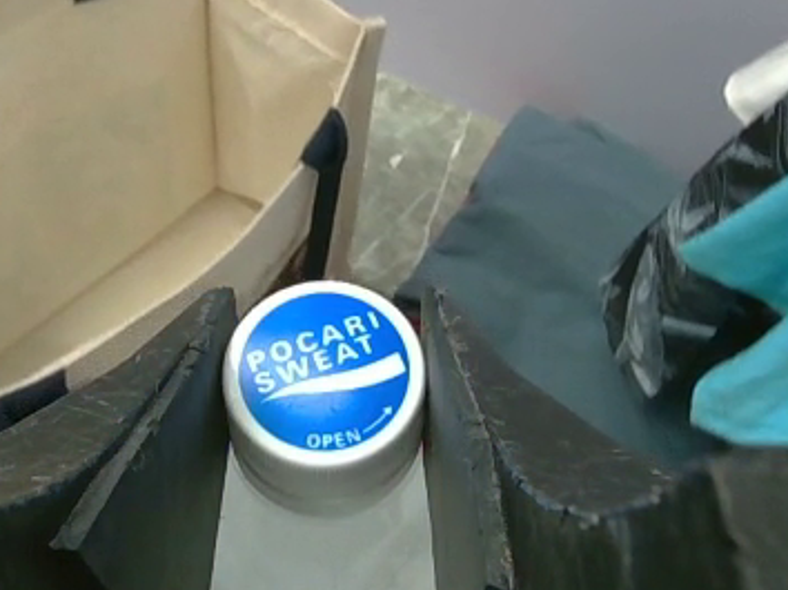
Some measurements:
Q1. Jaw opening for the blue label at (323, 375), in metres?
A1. about 0.024 m

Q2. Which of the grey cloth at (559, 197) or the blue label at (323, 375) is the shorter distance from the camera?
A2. the blue label

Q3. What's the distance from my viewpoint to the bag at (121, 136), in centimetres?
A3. about 57.4 cm

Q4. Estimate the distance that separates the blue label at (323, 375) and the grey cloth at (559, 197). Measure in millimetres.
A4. about 558 mm

